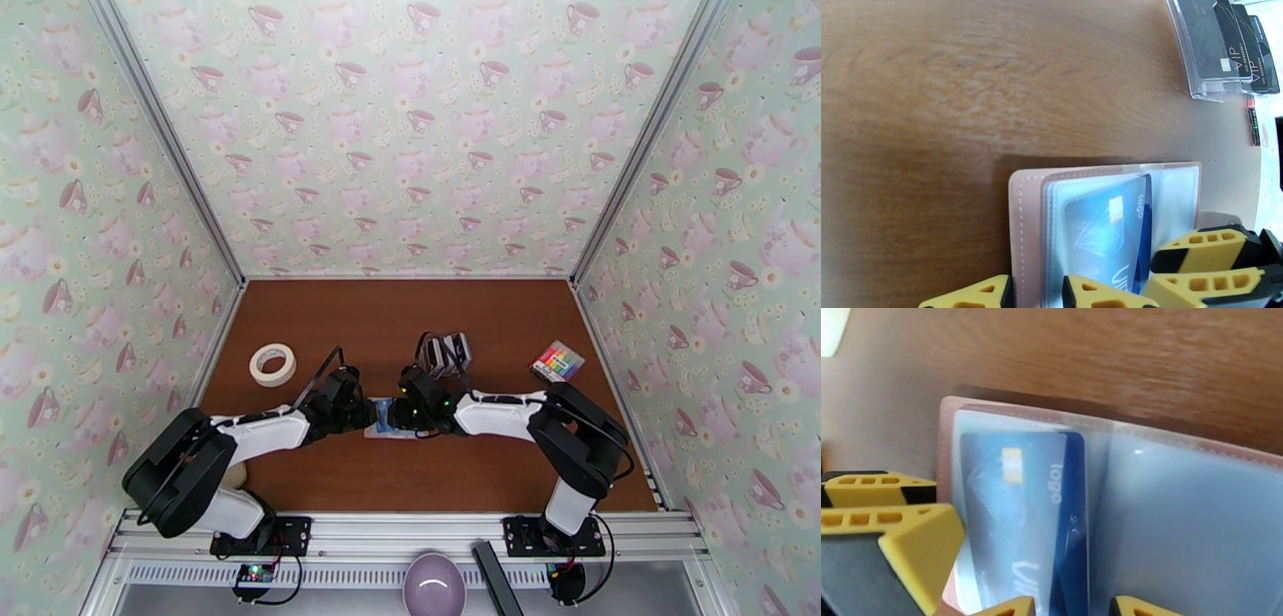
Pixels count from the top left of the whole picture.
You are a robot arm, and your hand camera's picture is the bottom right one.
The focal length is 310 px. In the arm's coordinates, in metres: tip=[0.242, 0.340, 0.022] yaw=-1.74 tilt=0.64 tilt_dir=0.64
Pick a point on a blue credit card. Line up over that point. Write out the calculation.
Blue credit card: pixel (1015, 511)
Spot straight below the gripper: (1101, 588)
Gap right in the image ≈ -0.029 m
Gap up in the image ≈ 0.026 m
Image right, in the arm's axes = (cos(yaw), sin(yaw)) = (cos(-1.74), sin(-1.74)) = (-0.168, -0.986)
Image up, in the arm's axes = (-sin(yaw), cos(yaw)) = (0.986, -0.168)
Move = gap right * image right + gap up * image up = -0.029 * (-0.168, -0.986) + 0.026 * (0.986, -0.168) = (0.031, 0.024) m
New position = tip + move = (0.242, 0.340) + (0.031, 0.024) = (0.273, 0.364) m
Distance to move = sqrt(0.031^2 + 0.024^2) = 0.039 m
Lined up before the move (within 0.02 m)? 0.039 >= 0.02, so no
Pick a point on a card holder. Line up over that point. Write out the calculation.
Card holder: pixel (1220, 518)
Spot straight below the gripper: (1101, 588)
Gap right in the image ≈ 0.037 m
Gap up in the image ≈ 0.028 m
Image right, in the arm's axes = (cos(yaw), sin(yaw)) = (cos(-1.74), sin(-1.74)) = (-0.168, -0.986)
Image up, in the arm's axes = (-sin(yaw), cos(yaw)) = (0.986, -0.168)
Move = gap right * image right + gap up * image up = 0.037 * (-0.168, -0.986) + 0.028 * (0.986, -0.168) = (0.021, -0.041) m
New position = tip + move = (0.242, 0.340) + (0.021, -0.041) = (0.263, 0.299) m
Distance to move = sqrt(0.021^2 + (-0.041)^2) = 0.046 m
Lined up before the move (within 0.02 m)? 0.046 >= 0.02, so no
